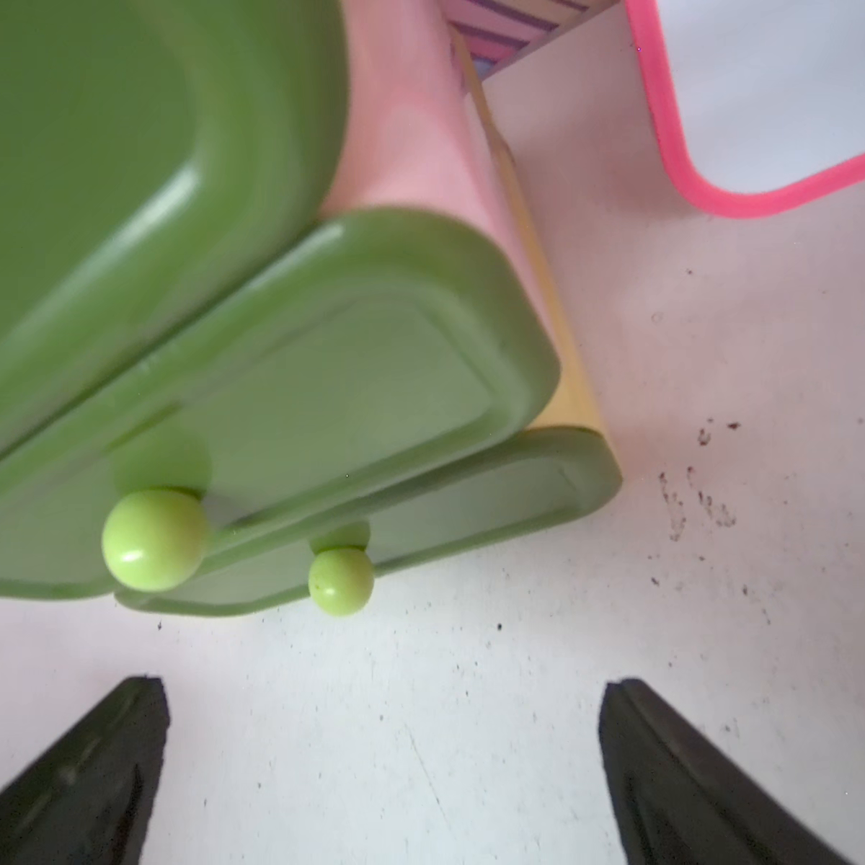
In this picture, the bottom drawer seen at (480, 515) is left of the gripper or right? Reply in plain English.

From the hand's current position, the bottom drawer seen at (480, 515) is to the right.

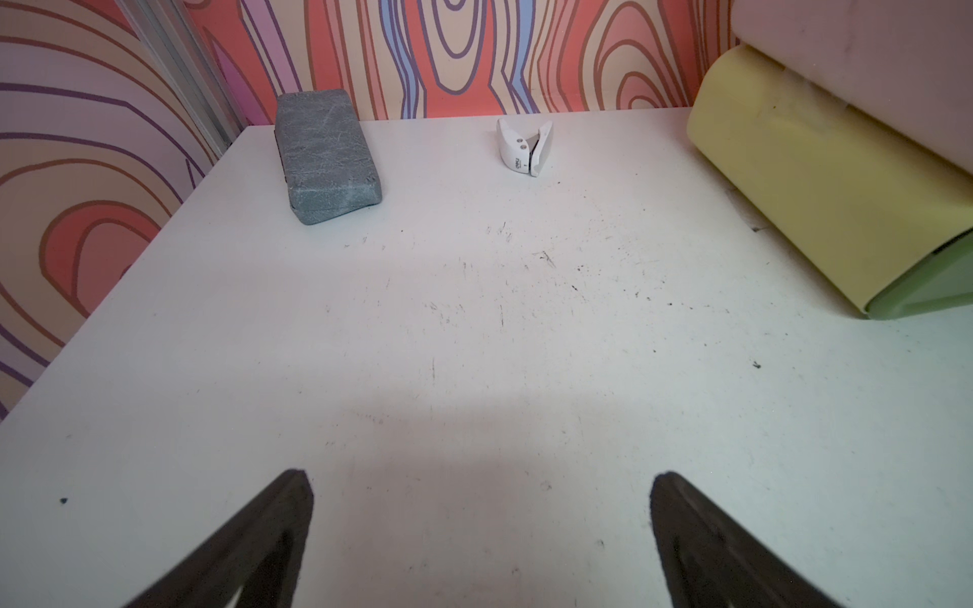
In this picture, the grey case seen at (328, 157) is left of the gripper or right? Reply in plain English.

From the hand's current position, the grey case seen at (328, 157) is to the left.

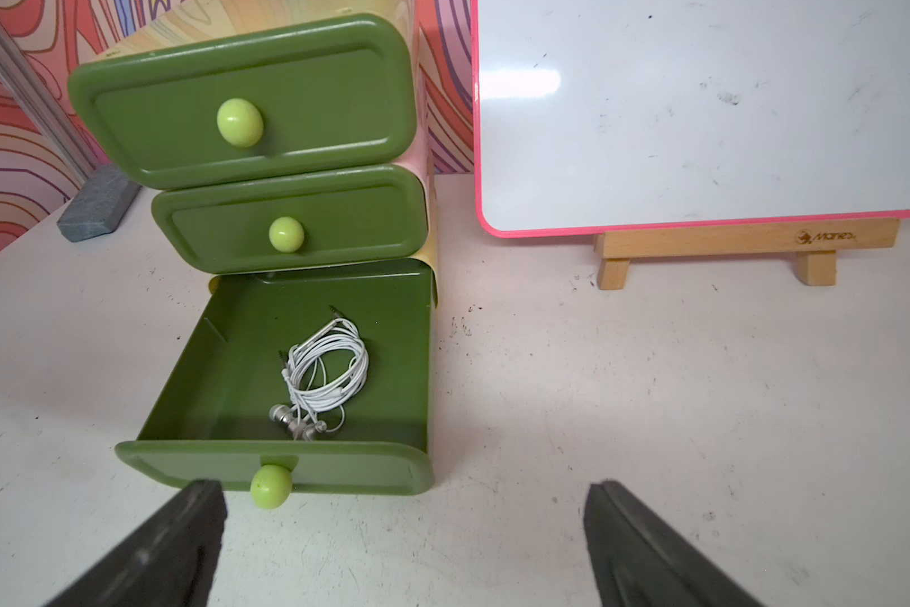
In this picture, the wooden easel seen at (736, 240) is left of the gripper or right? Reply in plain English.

From the hand's current position, the wooden easel seen at (736, 240) is to the right.

